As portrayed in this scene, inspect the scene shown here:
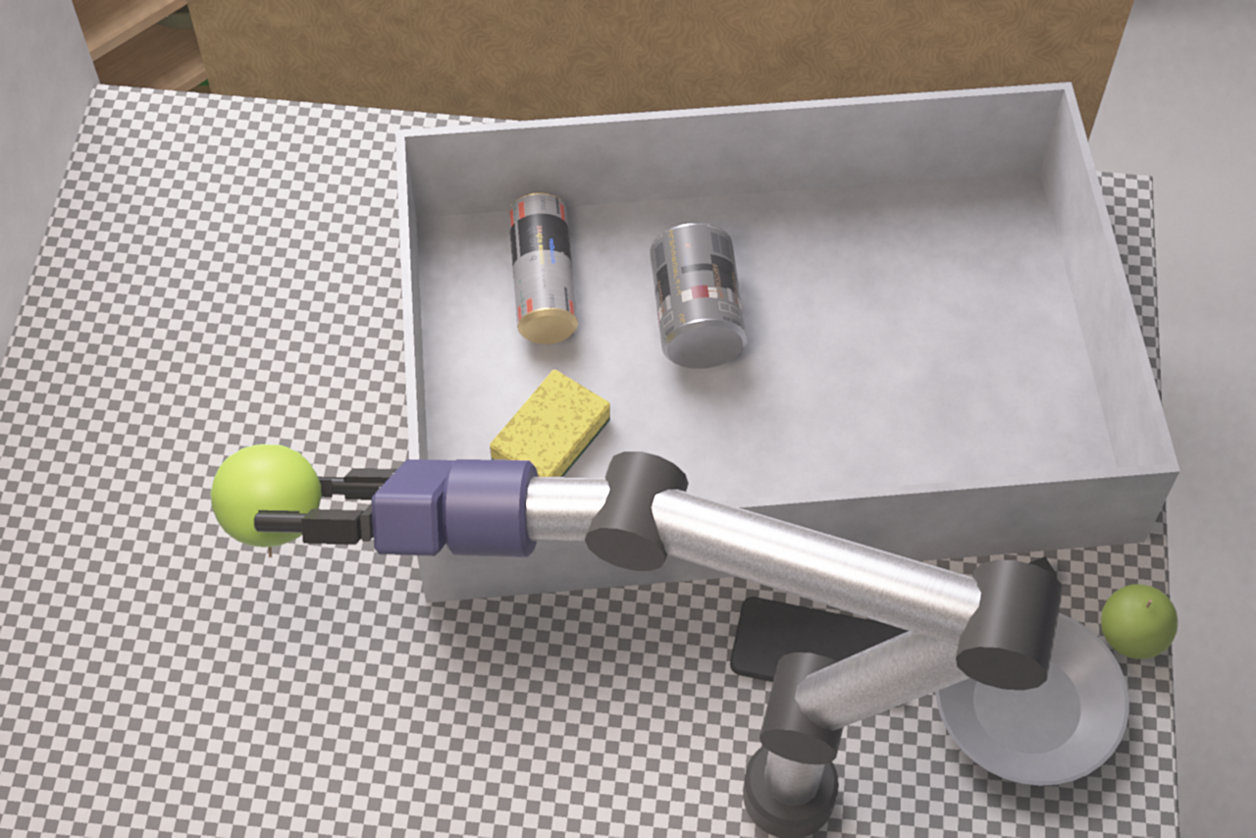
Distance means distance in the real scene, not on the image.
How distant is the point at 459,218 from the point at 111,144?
0.35 metres

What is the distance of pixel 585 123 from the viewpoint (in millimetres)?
1692

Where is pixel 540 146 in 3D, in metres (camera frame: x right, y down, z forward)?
(-0.078, -0.241, 1.714)

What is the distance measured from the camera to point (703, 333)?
5.402 feet

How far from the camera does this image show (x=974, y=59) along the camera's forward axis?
2.15 m

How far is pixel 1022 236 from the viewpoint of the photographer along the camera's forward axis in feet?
5.83

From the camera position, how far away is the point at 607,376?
1.70 meters

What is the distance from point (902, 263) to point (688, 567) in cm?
37.9

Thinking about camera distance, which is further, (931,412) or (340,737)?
(931,412)

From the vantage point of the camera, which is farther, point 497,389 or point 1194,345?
point 1194,345

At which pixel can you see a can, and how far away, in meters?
(698, 295), 1.650 meters

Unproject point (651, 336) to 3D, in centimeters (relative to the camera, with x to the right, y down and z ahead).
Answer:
(2.0, -7.4, 171.7)

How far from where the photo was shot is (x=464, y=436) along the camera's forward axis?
65.46 inches

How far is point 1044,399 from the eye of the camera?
5.525 ft

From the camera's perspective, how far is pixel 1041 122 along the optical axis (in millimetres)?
1751

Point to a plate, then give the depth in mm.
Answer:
[1046, 716], 1530 mm

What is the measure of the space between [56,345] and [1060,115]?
91.9 cm

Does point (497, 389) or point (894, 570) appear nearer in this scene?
point (894, 570)

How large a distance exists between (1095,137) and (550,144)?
50.75 inches
